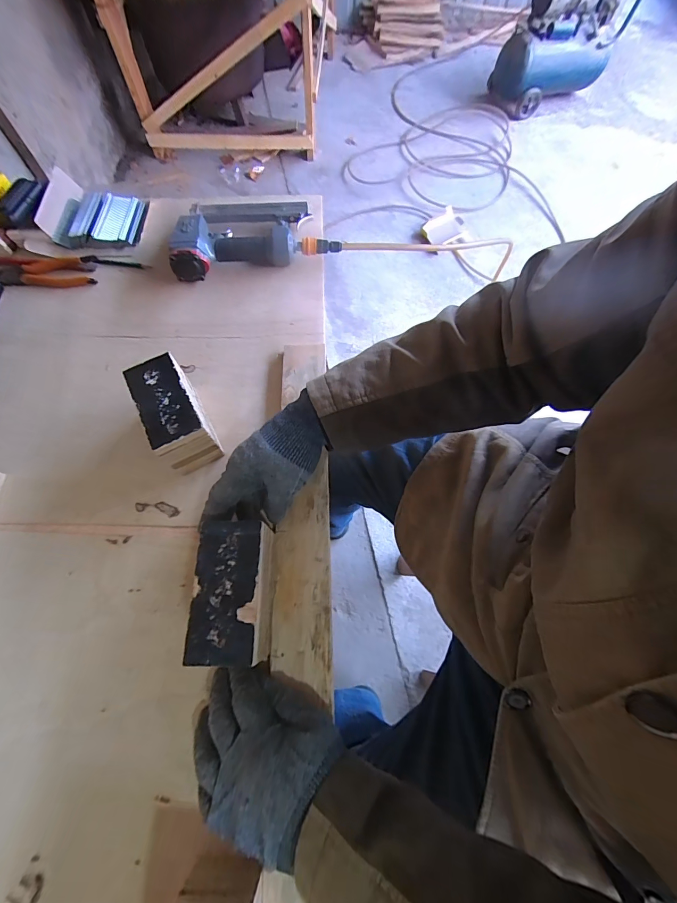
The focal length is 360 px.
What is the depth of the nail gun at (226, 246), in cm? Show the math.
Opposite edges: (167, 250), (298, 240)
Physical span ≈ 22.1 cm
Apparent span = √((298 − 167)² + (250 − 240)²) = 131 px
Distance = focal length × physical span / apparent span = 360 × 22.1 / 131 = 60.7 cm
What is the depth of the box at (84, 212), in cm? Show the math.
Opposite edges: (40, 200), (141, 237)
Physical span ≈ 19.0 cm
Apparent span = √((141 − 40)² + (237 − 200)²) = 108 px
Distance = focal length × physical span / apparent span = 360 × 19.0 / 108 = 63.3 cm
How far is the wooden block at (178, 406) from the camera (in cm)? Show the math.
Opposite edges: (143, 361), (196, 470)
Physical span ≈ 15.1 cm
Apparent span = √((196 − 143)² + (470 − 361)²) = 121 px
Distance = focal length × physical span / apparent span = 360 × 15.1 / 121 = 44.9 cm
